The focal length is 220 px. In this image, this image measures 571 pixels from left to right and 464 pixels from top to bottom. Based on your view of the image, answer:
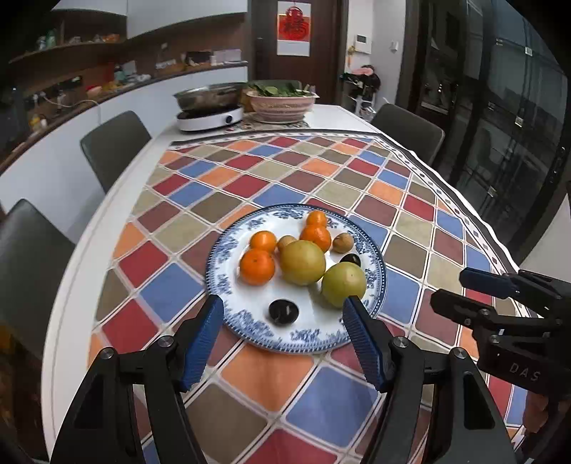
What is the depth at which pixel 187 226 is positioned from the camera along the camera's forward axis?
0.318 metres

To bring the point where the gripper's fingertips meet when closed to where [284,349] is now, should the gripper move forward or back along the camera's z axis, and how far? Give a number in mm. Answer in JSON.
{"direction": "forward", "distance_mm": 57}

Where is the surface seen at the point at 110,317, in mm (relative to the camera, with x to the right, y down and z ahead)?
(-221, 95, 204)

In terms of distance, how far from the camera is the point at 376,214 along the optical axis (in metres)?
0.346

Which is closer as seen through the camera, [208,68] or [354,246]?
[354,246]

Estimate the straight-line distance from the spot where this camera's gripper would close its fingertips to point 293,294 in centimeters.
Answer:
11.1

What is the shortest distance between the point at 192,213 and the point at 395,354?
0.344m

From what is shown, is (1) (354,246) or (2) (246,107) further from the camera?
(2) (246,107)

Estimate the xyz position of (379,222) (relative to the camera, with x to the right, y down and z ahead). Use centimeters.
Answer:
(15.6, -3.2, 33.1)

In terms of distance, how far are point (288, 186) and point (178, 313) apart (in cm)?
28.4

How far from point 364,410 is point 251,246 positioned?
22.3 centimetres

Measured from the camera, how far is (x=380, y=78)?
4.918 feet

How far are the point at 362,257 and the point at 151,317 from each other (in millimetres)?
270

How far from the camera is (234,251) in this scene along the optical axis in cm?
27.4

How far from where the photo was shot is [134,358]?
67 millimetres

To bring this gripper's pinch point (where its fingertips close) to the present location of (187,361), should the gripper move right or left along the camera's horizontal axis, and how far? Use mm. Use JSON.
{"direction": "left", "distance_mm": 37}

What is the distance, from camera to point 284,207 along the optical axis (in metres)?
0.328

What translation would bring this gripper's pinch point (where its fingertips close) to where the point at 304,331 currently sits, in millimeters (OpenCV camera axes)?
(22, 52, 73)

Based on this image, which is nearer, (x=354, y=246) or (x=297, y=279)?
(x=297, y=279)

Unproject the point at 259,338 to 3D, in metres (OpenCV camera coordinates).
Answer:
(-0.022, 0.091, 0.195)

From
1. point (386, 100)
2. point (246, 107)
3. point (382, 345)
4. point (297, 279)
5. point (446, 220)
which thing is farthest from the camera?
point (386, 100)

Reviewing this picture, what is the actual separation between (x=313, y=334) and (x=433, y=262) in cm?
22.1

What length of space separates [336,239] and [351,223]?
0.049m

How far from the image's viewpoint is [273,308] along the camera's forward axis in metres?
0.206

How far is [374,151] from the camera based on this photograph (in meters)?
0.543

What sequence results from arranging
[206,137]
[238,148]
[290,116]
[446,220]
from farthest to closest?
[290,116] → [206,137] → [238,148] → [446,220]

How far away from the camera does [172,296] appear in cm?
23.5
